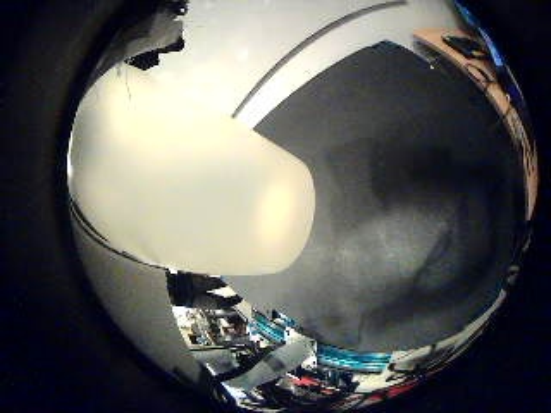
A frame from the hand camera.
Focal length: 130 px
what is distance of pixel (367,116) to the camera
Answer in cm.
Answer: The depth is 27.0 cm.
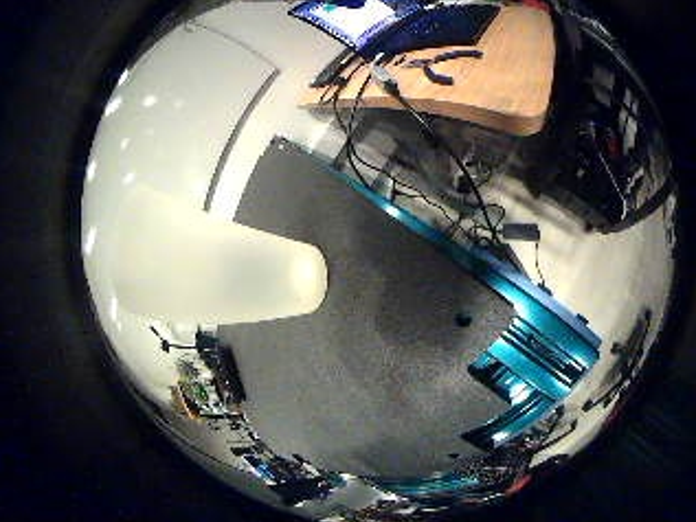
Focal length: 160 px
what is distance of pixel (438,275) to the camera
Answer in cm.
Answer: The depth is 9.2 cm.
